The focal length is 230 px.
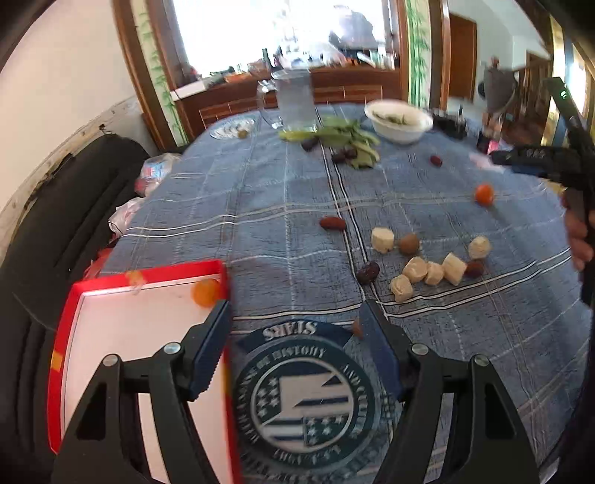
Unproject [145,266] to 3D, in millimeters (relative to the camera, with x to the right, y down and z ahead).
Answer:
(-208, 29, 270)

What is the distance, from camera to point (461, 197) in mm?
281

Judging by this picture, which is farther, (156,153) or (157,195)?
(156,153)

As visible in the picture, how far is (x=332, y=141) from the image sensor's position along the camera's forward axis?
0.41 meters

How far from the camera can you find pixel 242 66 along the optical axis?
3.142 ft

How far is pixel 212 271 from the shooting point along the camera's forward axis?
0.767 ft

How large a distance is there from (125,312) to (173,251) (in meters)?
0.11

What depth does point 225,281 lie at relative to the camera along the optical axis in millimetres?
229

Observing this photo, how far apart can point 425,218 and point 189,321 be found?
0.998 feet

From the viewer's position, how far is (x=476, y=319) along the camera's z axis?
6.59 inches

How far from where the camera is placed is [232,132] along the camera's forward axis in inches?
20.48

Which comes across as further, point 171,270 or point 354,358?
point 171,270

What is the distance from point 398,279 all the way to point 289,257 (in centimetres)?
11.8

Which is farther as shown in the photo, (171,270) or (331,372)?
(171,270)

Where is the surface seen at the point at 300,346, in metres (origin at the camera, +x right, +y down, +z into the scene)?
(0.005, 0.088, 0.188)

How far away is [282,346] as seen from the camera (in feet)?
0.62

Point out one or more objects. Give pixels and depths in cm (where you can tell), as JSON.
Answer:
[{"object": "bowl", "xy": [398, 121], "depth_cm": 38.6}, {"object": "red-rimmed white tray", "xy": [67, 319]}]

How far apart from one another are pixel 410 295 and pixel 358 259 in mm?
69
